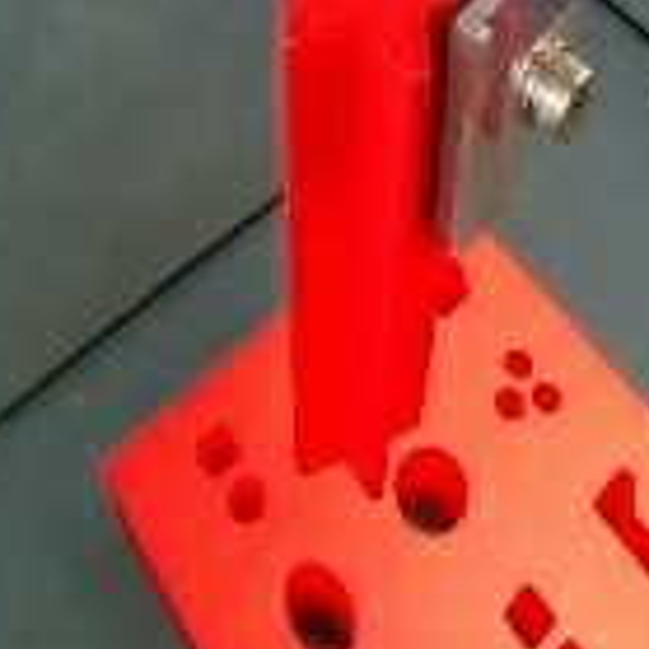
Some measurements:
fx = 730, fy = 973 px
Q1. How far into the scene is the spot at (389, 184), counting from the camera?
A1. approximately 12.3 centimetres

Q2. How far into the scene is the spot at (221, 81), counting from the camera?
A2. approximately 46.3 centimetres

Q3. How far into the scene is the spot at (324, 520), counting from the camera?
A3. approximately 34.3 centimetres

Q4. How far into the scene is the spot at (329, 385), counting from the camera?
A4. approximately 16.7 centimetres

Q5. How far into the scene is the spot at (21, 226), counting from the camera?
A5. approximately 41.4 centimetres

